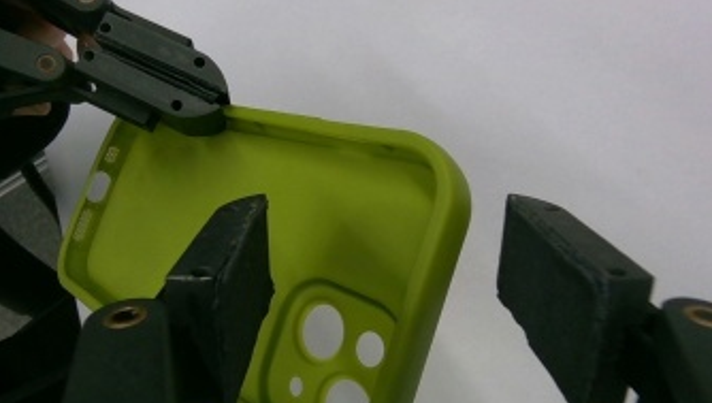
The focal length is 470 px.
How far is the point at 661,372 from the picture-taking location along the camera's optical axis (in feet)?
0.200

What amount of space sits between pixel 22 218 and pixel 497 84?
1344 millimetres

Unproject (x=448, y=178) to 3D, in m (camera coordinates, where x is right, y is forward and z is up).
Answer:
(0.017, 0.088, 0.004)

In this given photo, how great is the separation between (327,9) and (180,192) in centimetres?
22.1

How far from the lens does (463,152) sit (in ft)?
0.810

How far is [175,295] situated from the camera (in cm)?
6.7

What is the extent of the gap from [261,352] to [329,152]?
54 millimetres

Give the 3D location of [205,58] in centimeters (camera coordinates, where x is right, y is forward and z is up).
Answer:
(-4.3, 13.0, 4.1)

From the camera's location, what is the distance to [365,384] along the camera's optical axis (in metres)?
0.099

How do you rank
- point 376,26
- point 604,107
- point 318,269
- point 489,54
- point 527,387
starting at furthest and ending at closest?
point 376,26
point 489,54
point 604,107
point 527,387
point 318,269

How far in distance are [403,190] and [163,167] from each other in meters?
0.100

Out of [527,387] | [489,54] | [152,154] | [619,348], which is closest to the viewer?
[619,348]

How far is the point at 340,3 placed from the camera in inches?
12.85

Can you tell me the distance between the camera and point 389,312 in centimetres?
9.9

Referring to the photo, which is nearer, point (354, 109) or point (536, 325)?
point (536, 325)

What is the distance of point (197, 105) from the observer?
128 millimetres

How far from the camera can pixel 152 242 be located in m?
0.156

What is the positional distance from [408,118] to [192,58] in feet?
0.512

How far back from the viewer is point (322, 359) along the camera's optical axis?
10.7 cm

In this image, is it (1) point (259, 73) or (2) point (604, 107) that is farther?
(1) point (259, 73)

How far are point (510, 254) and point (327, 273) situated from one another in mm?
42

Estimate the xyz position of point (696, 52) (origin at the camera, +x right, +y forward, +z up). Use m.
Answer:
(0.177, 0.242, 0.078)
